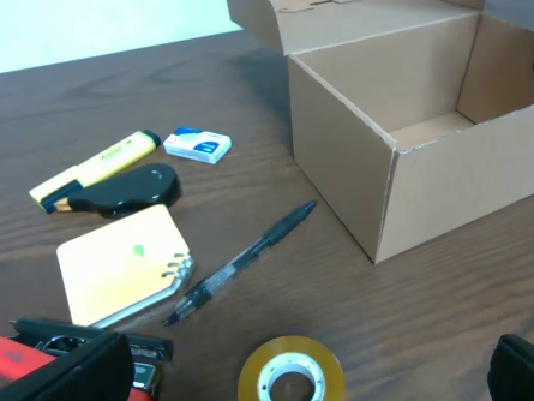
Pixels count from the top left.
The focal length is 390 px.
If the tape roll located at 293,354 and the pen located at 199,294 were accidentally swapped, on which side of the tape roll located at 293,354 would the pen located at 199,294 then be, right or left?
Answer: Right
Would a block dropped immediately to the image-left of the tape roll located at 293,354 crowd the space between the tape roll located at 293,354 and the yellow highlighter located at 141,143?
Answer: Yes
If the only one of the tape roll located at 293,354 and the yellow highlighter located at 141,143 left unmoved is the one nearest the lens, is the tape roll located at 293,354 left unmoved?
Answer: Yes
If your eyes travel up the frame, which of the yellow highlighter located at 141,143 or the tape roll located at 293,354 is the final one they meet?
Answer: The yellow highlighter
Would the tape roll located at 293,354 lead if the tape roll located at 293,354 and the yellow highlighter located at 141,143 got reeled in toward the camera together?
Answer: Yes
